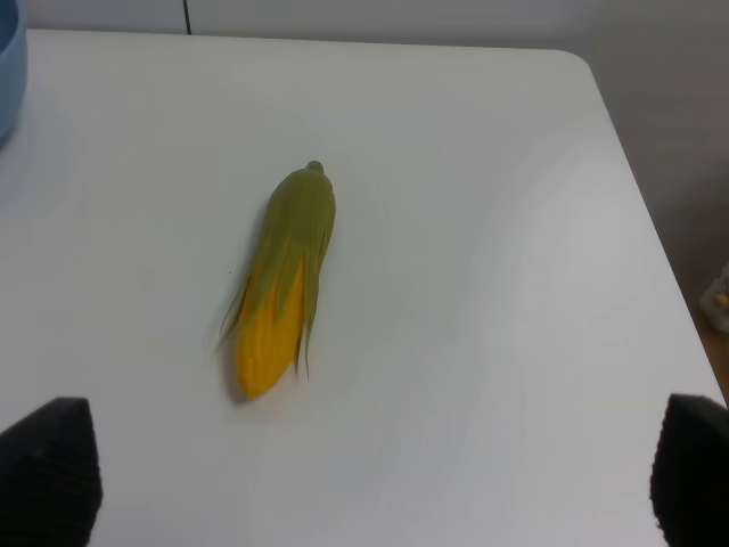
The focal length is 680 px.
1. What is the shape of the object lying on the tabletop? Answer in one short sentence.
It is long and rounded, with thin pointed strips hanging along its lower half.
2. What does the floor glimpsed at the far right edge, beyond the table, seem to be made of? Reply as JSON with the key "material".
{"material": "wood"}
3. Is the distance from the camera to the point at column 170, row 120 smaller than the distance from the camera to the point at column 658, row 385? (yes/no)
No
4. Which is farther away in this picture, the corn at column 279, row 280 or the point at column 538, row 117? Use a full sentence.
Checking the corn at column 279, row 280 against the point at column 538, row 117, the farther from the camera turns out to be the point at column 538, row 117.
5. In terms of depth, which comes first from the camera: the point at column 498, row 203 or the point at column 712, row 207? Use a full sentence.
Depth-wise, of the point at column 498, row 203 and the point at column 712, row 207, the nearer is the point at column 498, row 203.
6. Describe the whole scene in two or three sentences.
A toy-like ear of yellow corn in a green husk lies on a plain white tabletop. Part of a blue object shows at the upper left edge, and two dark gripper fingers poke in at the lower left and right. Beyond the table there is a grey surface at the top and a dim, brownish area at the right.
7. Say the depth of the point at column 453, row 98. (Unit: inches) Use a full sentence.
Seen from the camera, the point at column 453, row 98 lies at a depth of 24.5in.
